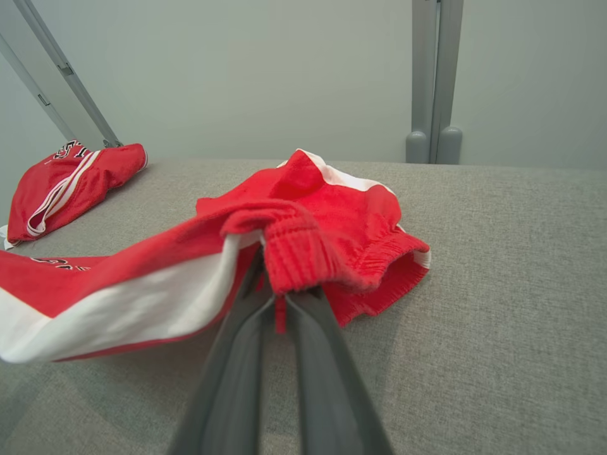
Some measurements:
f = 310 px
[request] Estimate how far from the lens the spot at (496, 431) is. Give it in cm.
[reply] About 16.4 centimeters from the camera.
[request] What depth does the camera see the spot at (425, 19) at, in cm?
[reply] About 48.6 centimeters.
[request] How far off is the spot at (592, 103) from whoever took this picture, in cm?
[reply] It's roughly 49.6 centimeters from the lens.
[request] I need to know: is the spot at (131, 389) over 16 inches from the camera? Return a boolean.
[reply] false
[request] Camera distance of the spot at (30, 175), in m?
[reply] 0.421 meters, roughly.
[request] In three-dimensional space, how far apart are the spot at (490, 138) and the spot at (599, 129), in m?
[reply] Roughly 0.149 meters in a straight line.
